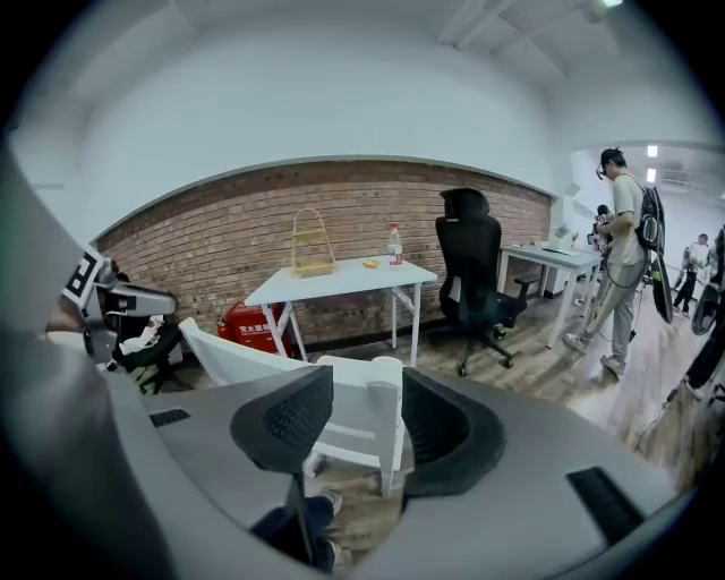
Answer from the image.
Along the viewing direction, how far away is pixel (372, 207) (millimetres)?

about 1145 millimetres

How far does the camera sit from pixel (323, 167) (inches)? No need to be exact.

about 39 inches

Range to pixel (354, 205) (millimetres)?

about 1118 millimetres

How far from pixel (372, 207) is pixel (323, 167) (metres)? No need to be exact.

about 0.43 metres

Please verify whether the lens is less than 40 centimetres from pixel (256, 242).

nope

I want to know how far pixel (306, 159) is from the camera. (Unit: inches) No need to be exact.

about 35 inches

